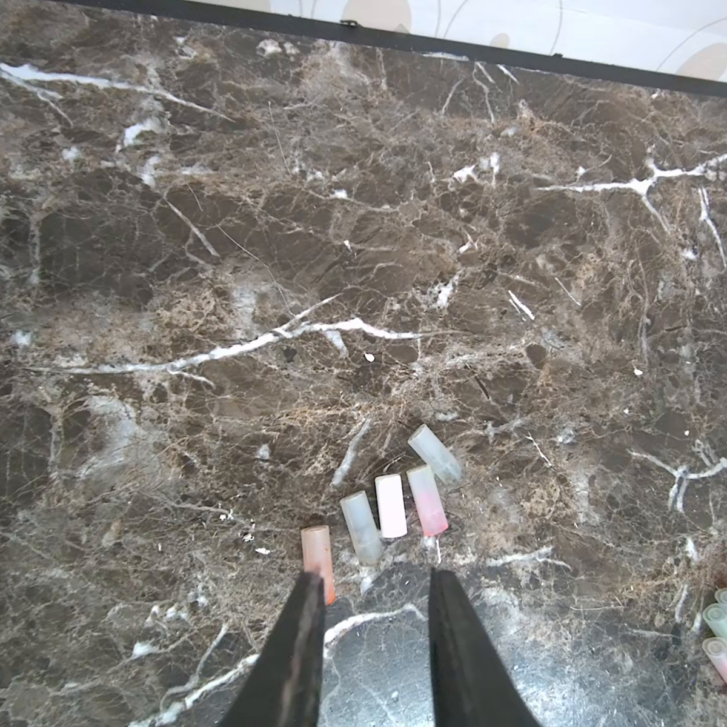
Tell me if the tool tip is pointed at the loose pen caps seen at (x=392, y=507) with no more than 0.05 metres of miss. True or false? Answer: False.
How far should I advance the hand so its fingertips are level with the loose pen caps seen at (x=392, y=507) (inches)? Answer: Approx. 4.3 inches.
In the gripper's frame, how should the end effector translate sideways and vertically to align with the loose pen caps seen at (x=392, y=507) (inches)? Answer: Right 0.4 inches, then down 3.4 inches.
